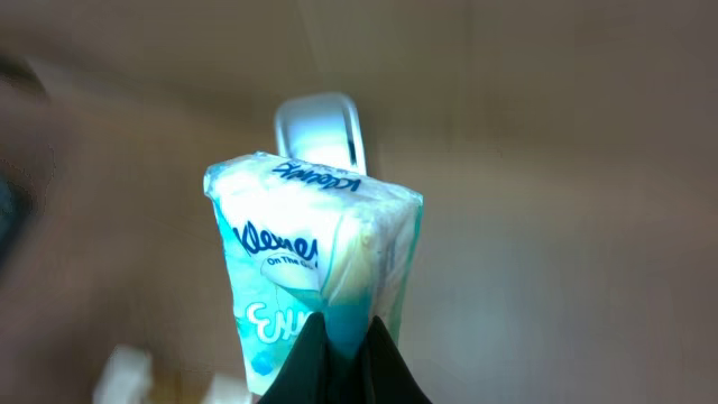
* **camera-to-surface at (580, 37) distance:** 313 mm
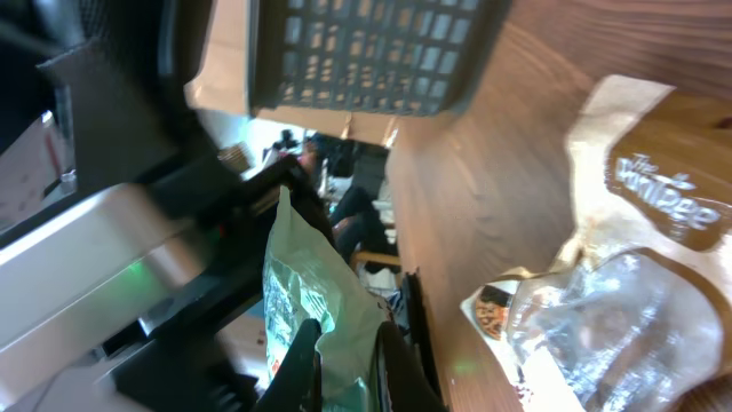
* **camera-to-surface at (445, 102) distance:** 480 mm
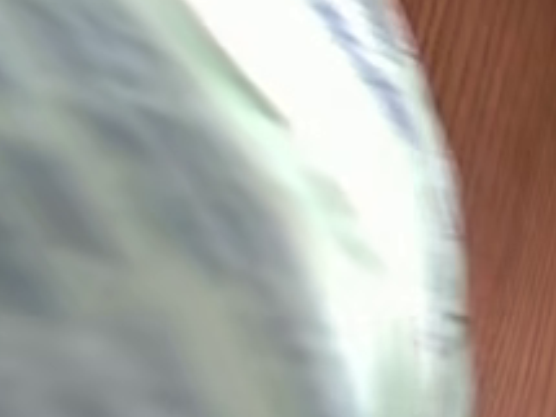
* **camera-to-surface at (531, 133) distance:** 409 mm
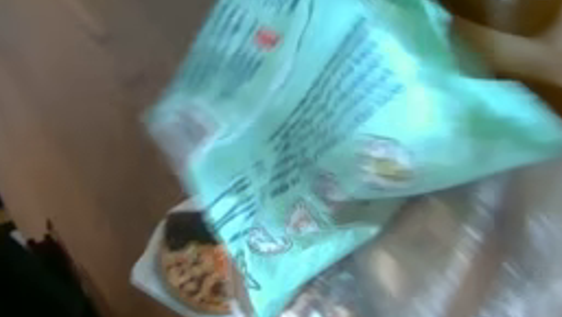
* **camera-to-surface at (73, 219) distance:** 474 mm
